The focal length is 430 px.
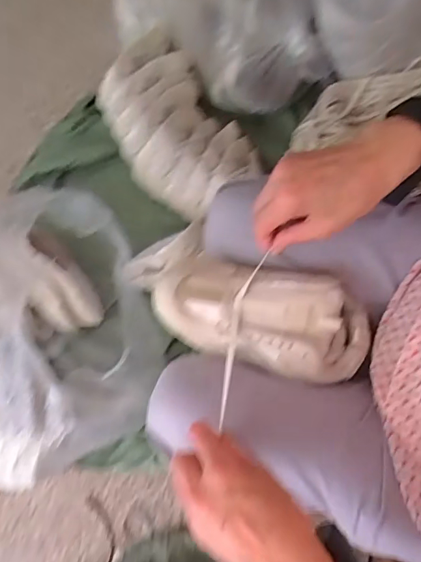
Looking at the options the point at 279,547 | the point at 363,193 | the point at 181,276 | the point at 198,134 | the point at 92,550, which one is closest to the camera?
the point at 279,547

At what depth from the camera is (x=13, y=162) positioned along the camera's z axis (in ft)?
3.469

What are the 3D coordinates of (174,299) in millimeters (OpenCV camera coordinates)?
(-31, 22, 450)

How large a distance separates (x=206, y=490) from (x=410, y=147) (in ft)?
1.045

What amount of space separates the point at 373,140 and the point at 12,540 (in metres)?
0.895

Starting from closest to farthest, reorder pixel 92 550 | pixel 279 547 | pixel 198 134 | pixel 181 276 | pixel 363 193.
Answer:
pixel 279 547, pixel 363 193, pixel 181 276, pixel 92 550, pixel 198 134

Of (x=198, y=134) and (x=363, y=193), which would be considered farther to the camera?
(x=198, y=134)

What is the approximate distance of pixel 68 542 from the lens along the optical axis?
79.6 cm

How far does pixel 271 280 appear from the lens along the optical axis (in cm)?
43.7

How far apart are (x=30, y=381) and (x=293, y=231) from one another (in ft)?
1.441

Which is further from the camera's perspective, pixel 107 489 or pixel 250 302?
pixel 107 489

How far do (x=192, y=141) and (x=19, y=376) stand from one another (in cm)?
54.3

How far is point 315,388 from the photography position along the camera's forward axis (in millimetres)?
420

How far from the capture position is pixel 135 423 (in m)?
0.723

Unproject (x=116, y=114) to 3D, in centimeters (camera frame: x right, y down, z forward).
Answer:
(-17.5, -32.6, 92.7)

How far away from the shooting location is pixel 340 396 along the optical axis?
41.2 centimetres

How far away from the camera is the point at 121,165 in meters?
0.966

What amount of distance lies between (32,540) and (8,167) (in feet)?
2.549

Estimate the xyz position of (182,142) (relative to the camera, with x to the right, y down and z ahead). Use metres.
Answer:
(-0.043, -0.267, 0.892)

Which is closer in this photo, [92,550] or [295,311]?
[295,311]

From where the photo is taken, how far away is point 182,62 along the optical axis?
3.037 ft

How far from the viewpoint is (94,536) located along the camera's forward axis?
31.26 inches

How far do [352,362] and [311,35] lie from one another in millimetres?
742
